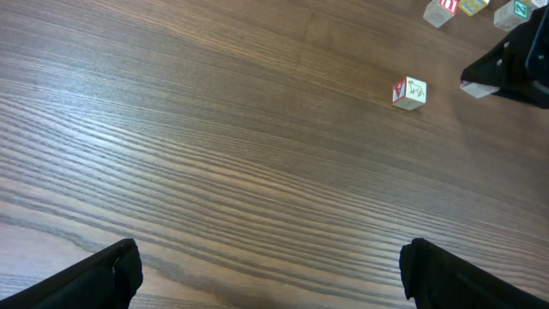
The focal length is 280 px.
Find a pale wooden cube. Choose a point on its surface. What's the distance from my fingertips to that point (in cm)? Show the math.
Where the fingertips would meet: pixel (272, 253), depth ≈ 9.5 cm
Pale wooden cube: pixel (410, 89), depth ≈ 34.8 cm
Ahead = object depth - fingertip depth = 34.8 - 9.5 = 25.3 cm
Right of the fingertips ≈ 17.1 cm
Down from the fingertips ≈ -11.6 cm
Distance = √(ahead² + right² + down²) = √(25.3² + 17.1² + (-11.6)²) = 32.7 cm
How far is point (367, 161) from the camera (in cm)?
34.8
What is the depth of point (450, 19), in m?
0.43
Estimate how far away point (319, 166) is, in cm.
33.0
